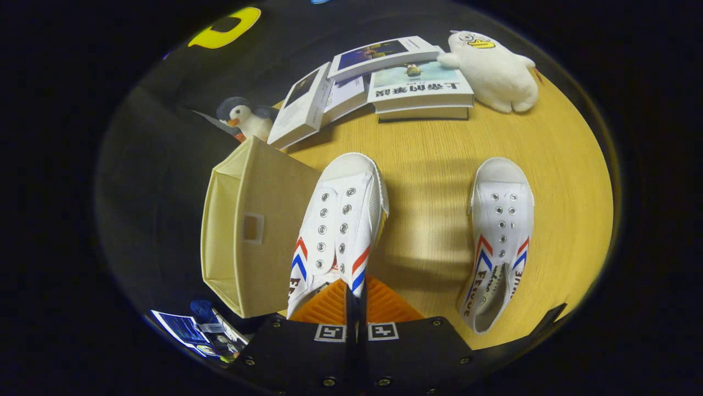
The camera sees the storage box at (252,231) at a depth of nineteen centimetres.
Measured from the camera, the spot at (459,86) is eighteen centimetres away.
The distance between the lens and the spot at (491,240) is fifteen centimetres.
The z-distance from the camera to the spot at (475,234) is seventeen centimetres.
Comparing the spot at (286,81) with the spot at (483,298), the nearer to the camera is the spot at (483,298).
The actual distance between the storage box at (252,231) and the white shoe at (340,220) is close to twelve centimetres.
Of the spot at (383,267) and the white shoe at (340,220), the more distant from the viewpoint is the spot at (383,267).
